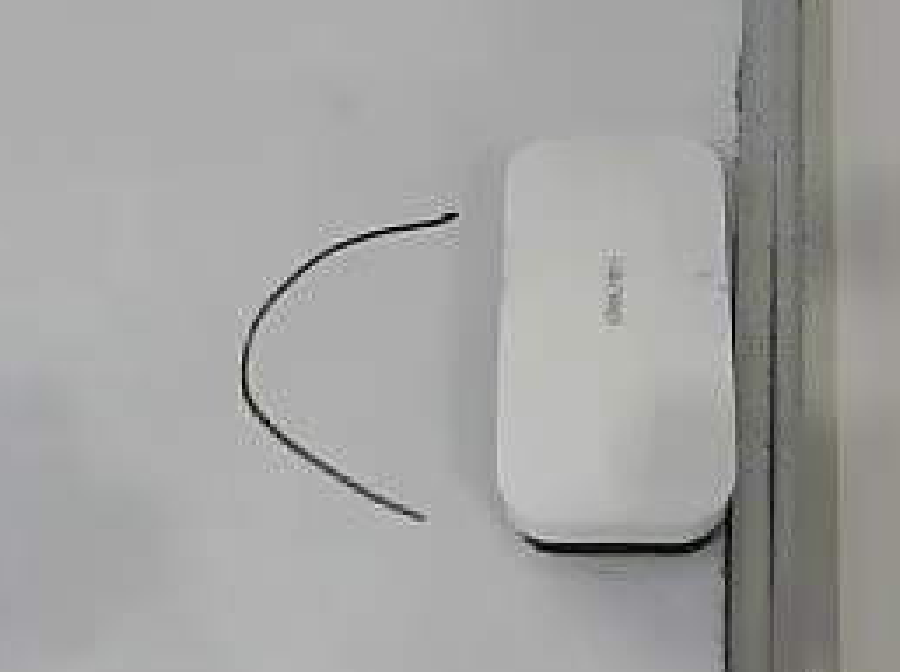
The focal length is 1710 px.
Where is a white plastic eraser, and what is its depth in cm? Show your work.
Pixel: (621, 439)
Opposite edges: (499, 343), (730, 343)
Apparent size = 730 - 499 = 231 px
Real size ≈ 6.1 cm
Distance from the camera = focal length × real size / apparent size = 1710 × 6.1 / 231 = 45.2 cm
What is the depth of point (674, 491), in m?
0.430
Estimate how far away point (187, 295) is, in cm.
51.6
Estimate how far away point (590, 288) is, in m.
0.464
